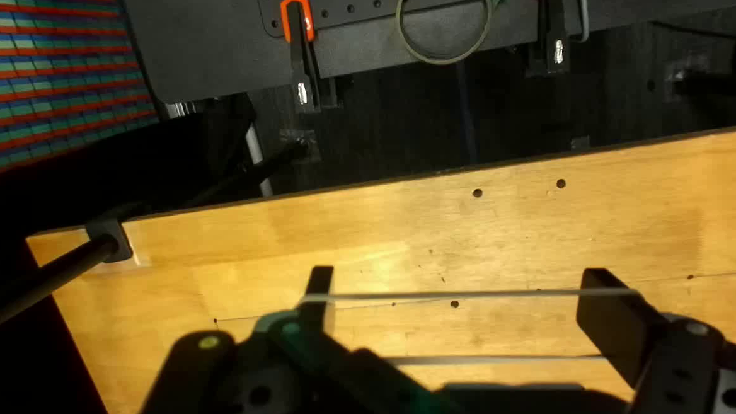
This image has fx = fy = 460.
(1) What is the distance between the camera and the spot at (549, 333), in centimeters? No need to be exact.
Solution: I'd estimate 51cm.
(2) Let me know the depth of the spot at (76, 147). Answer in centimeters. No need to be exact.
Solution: 100cm or so.
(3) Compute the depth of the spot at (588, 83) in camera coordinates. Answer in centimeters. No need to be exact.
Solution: About 119cm from the camera.
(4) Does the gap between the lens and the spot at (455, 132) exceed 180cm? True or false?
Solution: false
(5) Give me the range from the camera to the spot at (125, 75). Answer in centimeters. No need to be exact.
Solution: That's 115cm.
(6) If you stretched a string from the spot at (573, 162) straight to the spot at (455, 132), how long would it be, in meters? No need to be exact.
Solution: About 0.86m, straight-line.
